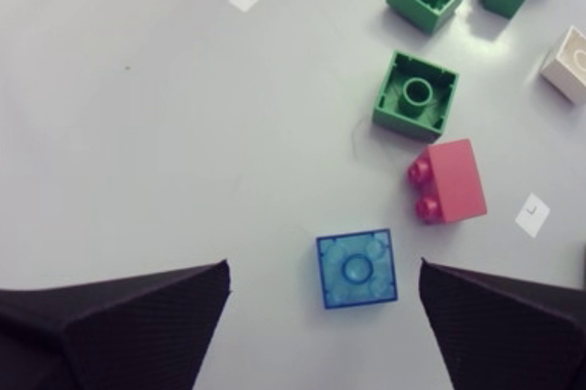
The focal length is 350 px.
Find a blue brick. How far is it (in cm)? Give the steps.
Position in the image: (354, 253)
Edge pixels: (319, 273), (393, 264)
Span in pixels = sqrt((393 - 319)^2 + (273 - 264)^2) = 75 px
Physical span: about 3.1 cm
Depth = focal length * physical span / span in pixels = 350 * 3.1 / 75 = 14.5 cm
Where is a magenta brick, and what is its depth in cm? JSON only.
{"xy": [442, 174], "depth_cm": 13.2}
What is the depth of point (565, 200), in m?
0.16
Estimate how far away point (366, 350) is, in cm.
15.4
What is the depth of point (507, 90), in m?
0.17
